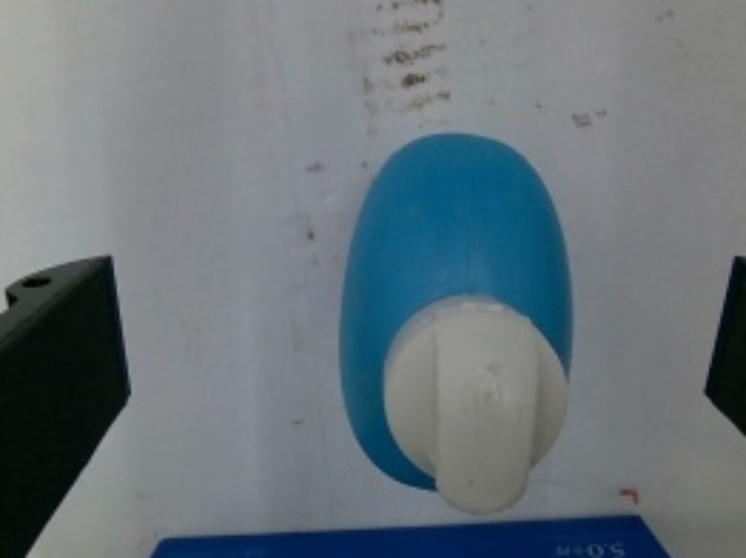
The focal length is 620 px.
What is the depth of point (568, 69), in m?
0.282
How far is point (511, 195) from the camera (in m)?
0.133
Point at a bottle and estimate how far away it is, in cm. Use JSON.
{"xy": [456, 337], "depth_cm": 10.6}
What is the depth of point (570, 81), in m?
0.283
